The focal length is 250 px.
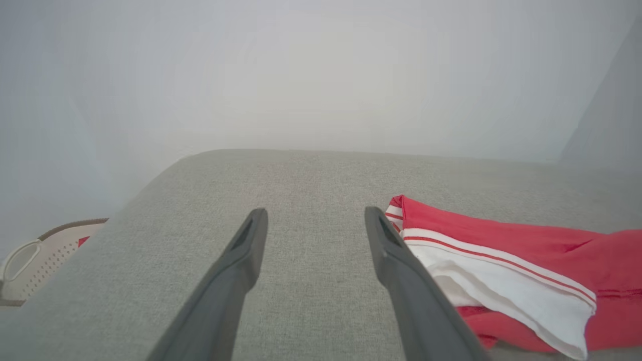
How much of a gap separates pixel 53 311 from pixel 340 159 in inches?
15.55

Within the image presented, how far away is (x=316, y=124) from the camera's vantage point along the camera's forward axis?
67.2cm

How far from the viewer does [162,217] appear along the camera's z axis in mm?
320

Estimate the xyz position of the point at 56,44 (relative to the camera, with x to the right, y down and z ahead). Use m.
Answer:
(-0.674, -0.336, 0.584)

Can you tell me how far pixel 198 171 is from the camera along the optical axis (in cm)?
42.6

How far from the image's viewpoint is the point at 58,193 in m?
0.651

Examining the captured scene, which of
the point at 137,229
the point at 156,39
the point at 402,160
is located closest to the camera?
the point at 137,229

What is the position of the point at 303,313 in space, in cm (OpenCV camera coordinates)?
(-1.4, 11.7, 20.9)

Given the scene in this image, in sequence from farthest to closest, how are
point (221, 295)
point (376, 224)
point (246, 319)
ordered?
point (246, 319) > point (376, 224) > point (221, 295)

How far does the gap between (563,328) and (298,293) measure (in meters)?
0.209

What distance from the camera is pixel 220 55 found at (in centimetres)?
59.1

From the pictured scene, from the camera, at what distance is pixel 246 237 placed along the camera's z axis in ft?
0.286

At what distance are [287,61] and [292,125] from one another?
0.163 meters

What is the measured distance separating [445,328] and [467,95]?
0.700 meters

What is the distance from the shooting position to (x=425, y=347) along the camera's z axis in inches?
2.20

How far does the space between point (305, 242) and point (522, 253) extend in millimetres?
213

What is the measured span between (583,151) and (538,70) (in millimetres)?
313

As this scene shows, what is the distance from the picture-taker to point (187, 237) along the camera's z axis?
0.284 meters

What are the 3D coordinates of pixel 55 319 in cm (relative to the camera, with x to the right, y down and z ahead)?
(-23.8, 12.9, 20.5)

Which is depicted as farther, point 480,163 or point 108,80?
point 108,80

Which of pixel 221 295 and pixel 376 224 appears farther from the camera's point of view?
pixel 376 224

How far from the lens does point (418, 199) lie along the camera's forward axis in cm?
32.8

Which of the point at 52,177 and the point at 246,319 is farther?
the point at 52,177
